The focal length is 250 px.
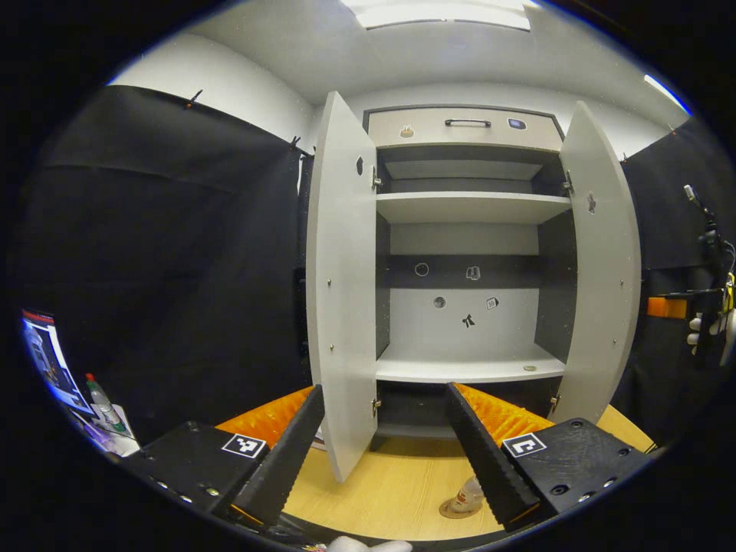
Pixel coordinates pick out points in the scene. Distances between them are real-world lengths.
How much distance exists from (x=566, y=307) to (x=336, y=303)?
0.520 meters

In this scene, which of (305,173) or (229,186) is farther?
(305,173)

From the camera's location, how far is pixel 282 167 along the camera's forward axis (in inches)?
39.05

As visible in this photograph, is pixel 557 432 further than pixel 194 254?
No

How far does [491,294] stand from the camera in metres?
0.673

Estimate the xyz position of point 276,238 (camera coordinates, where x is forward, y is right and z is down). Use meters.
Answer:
(0.994, -0.396, -0.181)

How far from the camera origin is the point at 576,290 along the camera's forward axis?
0.392 m

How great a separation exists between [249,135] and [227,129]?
123mm

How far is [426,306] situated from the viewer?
0.722m

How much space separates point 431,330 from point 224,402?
2.711 ft

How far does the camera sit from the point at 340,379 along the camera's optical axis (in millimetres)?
325

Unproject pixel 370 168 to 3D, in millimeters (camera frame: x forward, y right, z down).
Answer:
(465, 2, -254)

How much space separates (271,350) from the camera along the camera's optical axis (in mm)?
938

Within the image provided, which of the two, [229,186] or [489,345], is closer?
[489,345]

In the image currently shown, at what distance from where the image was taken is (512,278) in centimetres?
65.6

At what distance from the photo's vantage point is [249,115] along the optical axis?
3.388ft

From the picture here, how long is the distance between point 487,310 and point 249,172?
1048 millimetres

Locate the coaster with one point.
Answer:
[458, 510]
